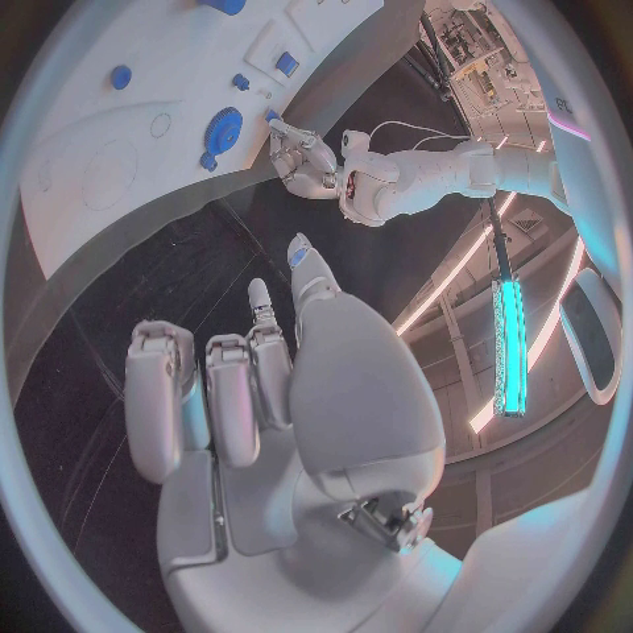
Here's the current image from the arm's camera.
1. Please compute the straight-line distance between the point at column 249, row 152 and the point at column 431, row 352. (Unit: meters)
3.20 m
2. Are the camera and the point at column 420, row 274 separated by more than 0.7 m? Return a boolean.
true
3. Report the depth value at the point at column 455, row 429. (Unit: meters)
1.84 m
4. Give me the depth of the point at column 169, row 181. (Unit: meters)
0.17 m
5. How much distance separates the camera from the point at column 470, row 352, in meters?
1.97 m
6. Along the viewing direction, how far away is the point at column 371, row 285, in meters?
1.27 m
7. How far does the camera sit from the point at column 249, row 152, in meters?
0.30 m
